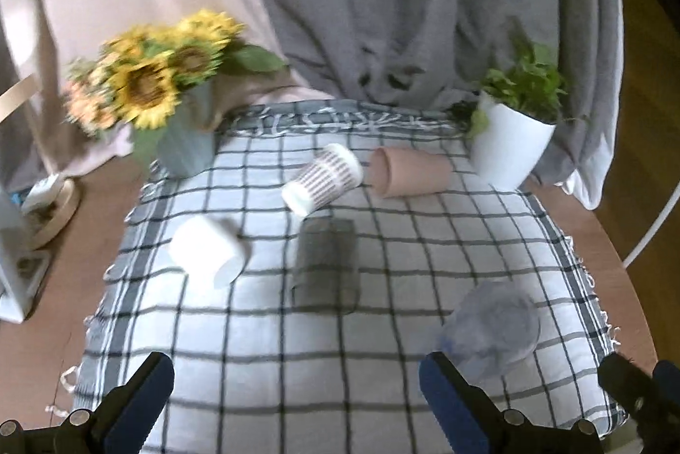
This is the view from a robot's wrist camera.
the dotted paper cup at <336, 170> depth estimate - 37.1 centimeters
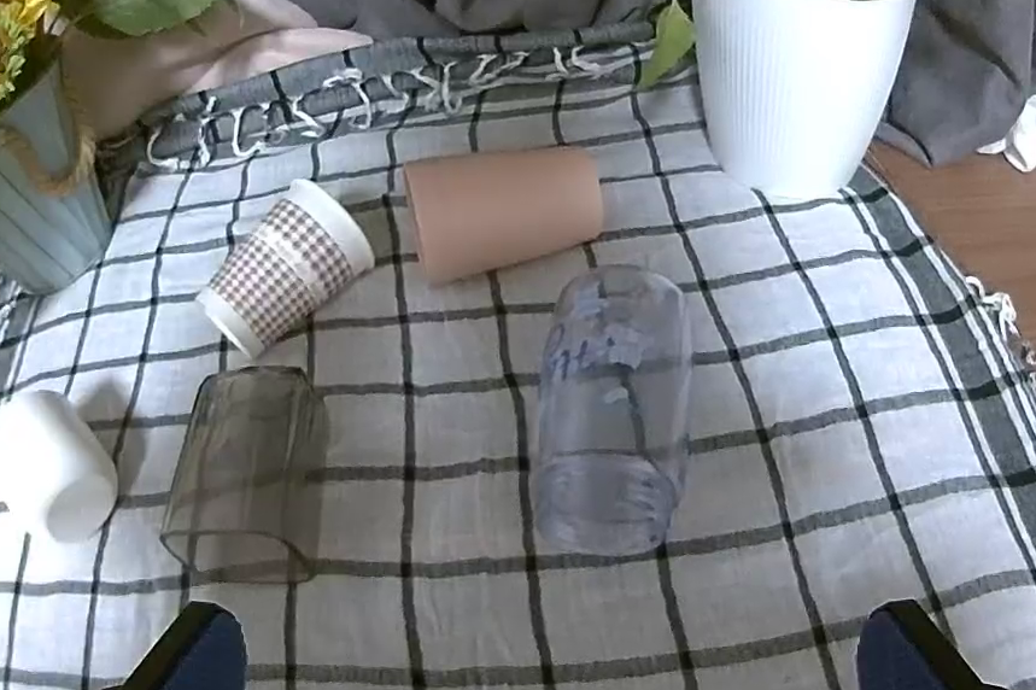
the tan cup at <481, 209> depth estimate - 39.6 centimeters
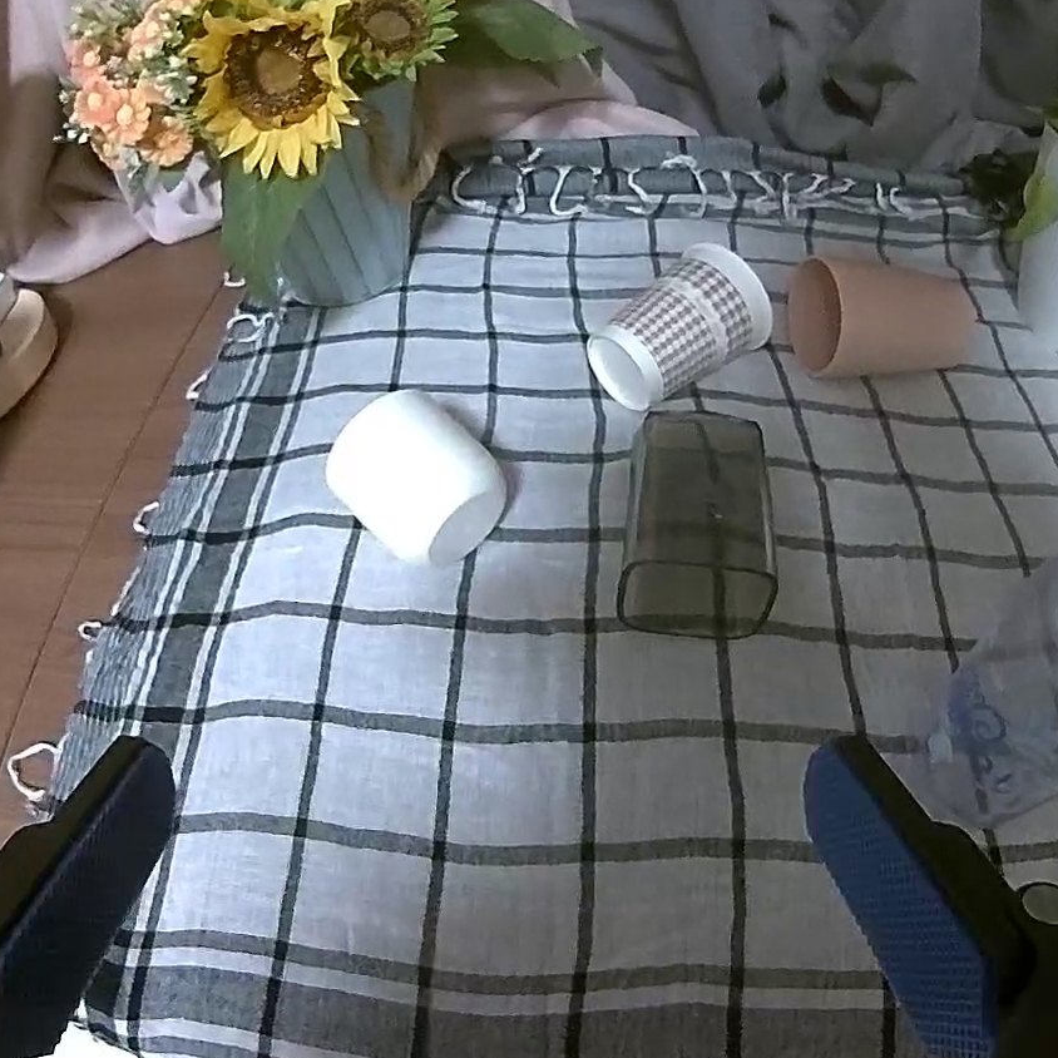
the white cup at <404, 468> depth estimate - 34.0 centimeters
